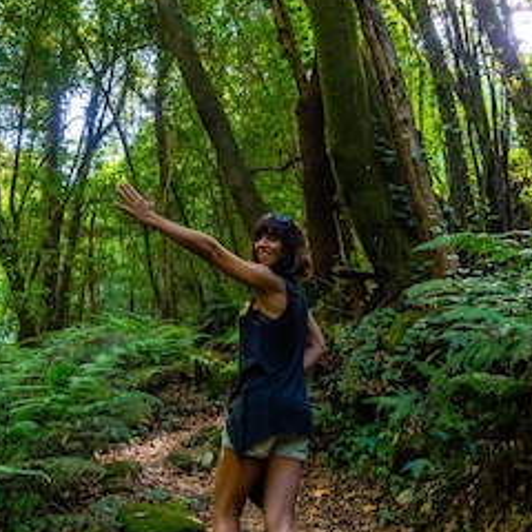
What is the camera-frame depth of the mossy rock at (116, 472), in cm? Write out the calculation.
Opposite edges: (99, 474), (139, 474)
Real size across the line of sight ~ 31.1 cm
Size in pixels = 139 - 99 = 40 px
Focal length ~ 740 px
Depth = focal length * real size / size in pixels = 740 * 31.1 / 40 = 575.4 cm
